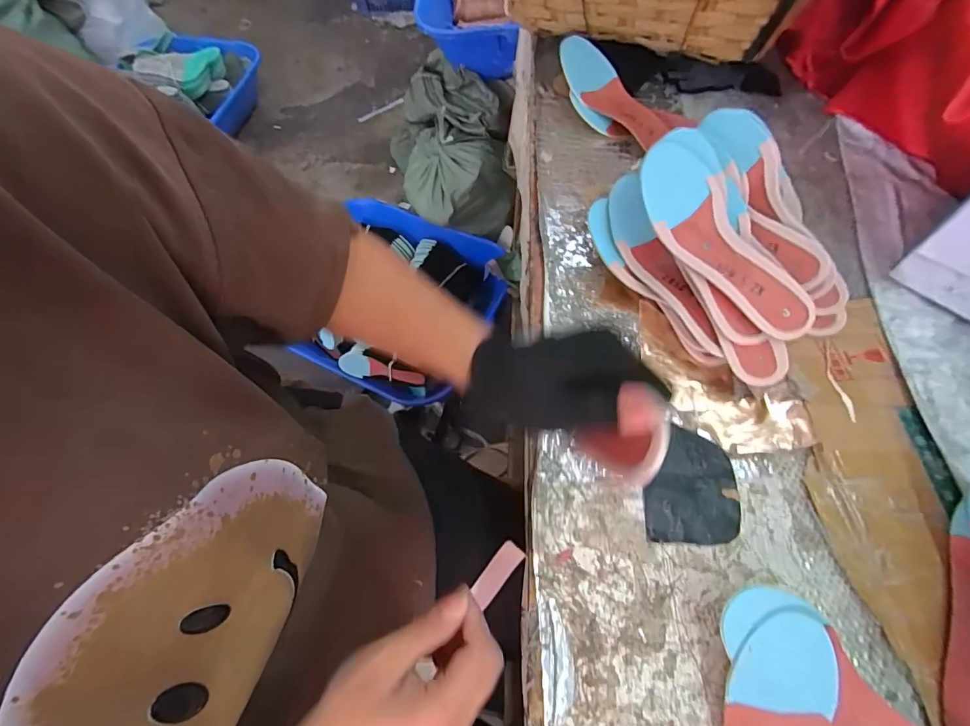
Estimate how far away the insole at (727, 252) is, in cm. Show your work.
Edges: (651, 147), (789, 341)
True size ~ 21.9 cm
Size in pixels = sqrt((789 - 651)**2 + (341 - 147)**2) = 238 px
Focal length ~ 430 px
Distance = focal length * true size / size in pixels = 430 * 21.9 / 238 = 39.6 cm
